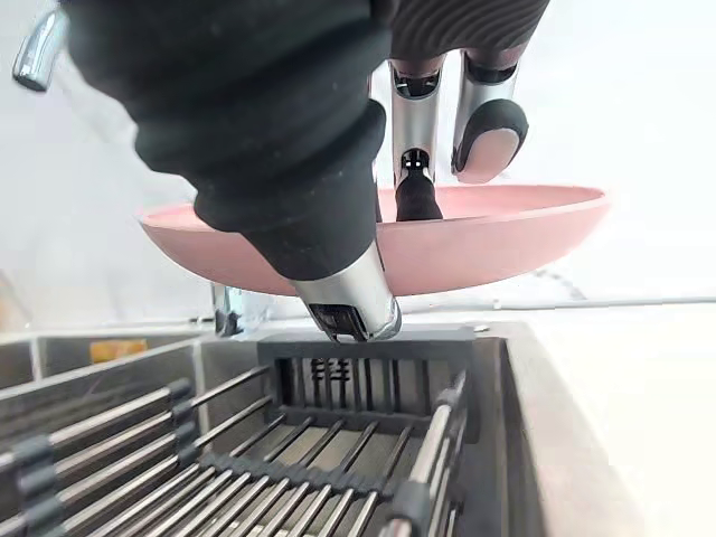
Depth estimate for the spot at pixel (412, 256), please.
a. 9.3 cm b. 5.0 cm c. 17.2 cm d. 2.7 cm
a.
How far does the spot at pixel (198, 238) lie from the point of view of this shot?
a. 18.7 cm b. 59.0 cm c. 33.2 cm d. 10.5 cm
d.
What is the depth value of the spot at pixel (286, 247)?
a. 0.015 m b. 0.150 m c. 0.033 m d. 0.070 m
d.
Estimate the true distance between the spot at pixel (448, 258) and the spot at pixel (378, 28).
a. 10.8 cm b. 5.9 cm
b.
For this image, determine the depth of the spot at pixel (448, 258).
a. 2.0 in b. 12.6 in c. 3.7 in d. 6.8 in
c.
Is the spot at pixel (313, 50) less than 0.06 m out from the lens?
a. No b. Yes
b.
